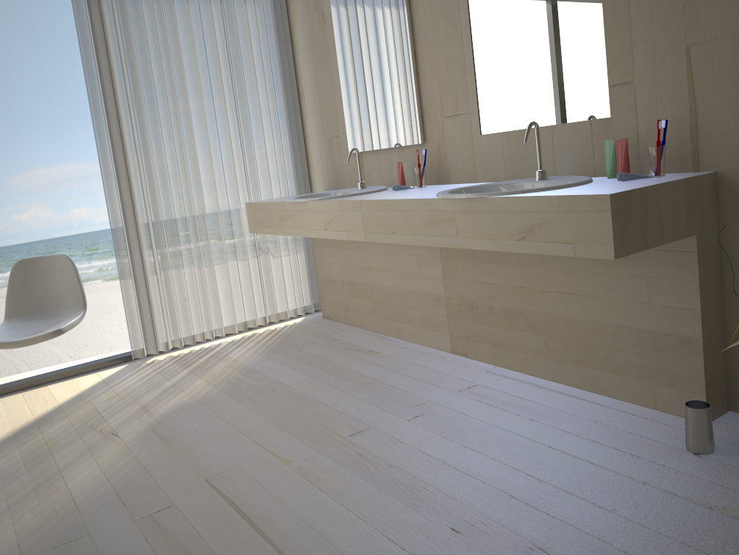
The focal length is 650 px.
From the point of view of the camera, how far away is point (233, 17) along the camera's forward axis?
11.9ft

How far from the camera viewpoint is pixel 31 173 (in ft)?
40.2

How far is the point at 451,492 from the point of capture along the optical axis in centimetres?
185

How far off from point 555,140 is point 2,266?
12.3m

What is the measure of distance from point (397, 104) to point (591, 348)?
60.1 inches

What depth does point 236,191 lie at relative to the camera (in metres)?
3.73

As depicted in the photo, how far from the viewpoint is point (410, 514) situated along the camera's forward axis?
5.80 ft

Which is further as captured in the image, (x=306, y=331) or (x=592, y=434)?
(x=306, y=331)

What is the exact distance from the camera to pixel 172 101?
3499 millimetres

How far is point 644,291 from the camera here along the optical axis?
2.13m

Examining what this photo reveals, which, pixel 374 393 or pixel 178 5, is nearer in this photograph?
pixel 374 393

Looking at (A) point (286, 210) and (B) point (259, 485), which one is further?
(A) point (286, 210)

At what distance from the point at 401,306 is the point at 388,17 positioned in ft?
4.68

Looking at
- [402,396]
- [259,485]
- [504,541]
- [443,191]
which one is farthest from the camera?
[402,396]

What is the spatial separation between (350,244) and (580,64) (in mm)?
1664

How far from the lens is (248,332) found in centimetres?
392

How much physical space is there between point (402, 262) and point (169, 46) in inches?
68.6

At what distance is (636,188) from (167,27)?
2.74 meters

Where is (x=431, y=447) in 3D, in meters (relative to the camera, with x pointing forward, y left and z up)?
(2.14, -0.20, -0.55)

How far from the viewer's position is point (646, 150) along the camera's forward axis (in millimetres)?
2044

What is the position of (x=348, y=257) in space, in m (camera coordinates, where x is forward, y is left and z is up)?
(3.65, 0.12, 0.11)

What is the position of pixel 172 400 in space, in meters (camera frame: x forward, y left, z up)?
(2.90, 0.86, -0.54)

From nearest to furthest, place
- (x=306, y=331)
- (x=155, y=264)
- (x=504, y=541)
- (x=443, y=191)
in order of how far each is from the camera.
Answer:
(x=504, y=541)
(x=443, y=191)
(x=155, y=264)
(x=306, y=331)
